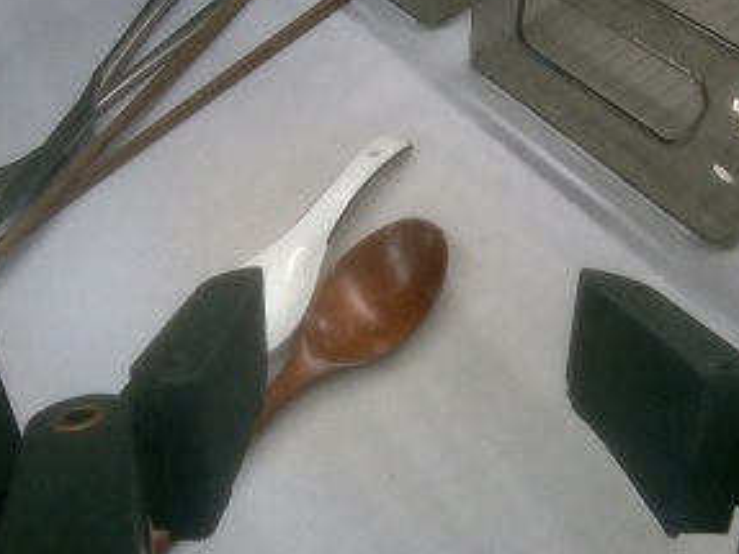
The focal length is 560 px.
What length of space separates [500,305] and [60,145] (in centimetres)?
21.9

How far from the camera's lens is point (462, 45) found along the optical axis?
0.29 m

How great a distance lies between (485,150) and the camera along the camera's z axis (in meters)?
0.25

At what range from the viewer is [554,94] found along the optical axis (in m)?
0.24

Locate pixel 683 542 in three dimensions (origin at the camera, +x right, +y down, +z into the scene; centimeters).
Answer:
(9.5, 8.1, 17.0)

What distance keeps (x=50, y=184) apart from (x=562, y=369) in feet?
0.79

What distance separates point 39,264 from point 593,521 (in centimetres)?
24.0

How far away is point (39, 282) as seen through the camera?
0.784 feet

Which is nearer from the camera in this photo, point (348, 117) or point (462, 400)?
point (462, 400)

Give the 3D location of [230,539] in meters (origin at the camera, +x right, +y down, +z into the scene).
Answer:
(-0.045, 0.086, 0.183)

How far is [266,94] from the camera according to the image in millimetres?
282

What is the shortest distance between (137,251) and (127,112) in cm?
8.0

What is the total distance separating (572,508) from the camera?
0.18m

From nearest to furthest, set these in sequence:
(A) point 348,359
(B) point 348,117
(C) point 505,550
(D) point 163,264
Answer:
1. (C) point 505,550
2. (A) point 348,359
3. (D) point 163,264
4. (B) point 348,117

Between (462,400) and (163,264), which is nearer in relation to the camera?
(462,400)

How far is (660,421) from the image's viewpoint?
0.250 feet

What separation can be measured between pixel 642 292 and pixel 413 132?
0.19 meters

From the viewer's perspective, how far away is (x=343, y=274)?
0.679 ft

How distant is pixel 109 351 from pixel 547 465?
168 millimetres

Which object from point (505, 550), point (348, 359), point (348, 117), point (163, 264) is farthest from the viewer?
point (348, 117)

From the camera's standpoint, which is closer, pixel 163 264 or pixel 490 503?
pixel 490 503

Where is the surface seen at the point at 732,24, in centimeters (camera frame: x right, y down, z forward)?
(18.0, -12.5, 27.4)

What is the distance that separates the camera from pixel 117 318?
0.23m
